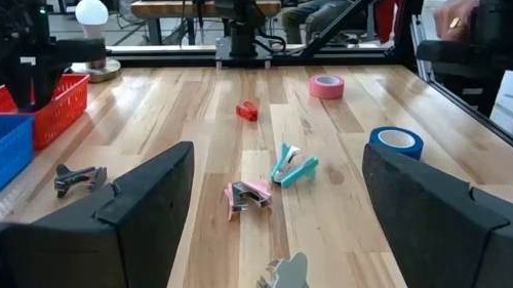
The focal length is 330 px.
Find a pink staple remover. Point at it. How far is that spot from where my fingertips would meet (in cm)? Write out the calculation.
Where the fingertips would meet: at (281, 165), depth: about 11.0 cm
Pink staple remover: at (240, 191), depth: about 34.7 cm
Forward = object depth - fingertip depth = 34.7 - 11.0 = 23.7 cm
Right of the fingertips: about -2.1 cm
Down from the fingertips: about 6.9 cm
Distance = sqrt(forward^2 + right^2 + down^2) = sqrt(23.7^2 + (-2.1)^2 + 6.9^2) = 24.8 cm
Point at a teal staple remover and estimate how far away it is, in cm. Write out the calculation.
Position in the image: (285, 174)
Edge pixels: (277, 162), (314, 176)
Span in pixels = sqrt((314 - 277)^2 + (176 - 162)^2) = 40 px
True span: about 4.6 cm
Distance = focal length * true span / span in pixels = 330 * 4.6 / 40 = 37.9 cm
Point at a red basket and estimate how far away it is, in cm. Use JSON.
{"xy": [57, 115], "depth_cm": 46.5}
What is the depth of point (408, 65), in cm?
74.2
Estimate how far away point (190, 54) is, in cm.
78.2
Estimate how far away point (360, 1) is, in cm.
70.6
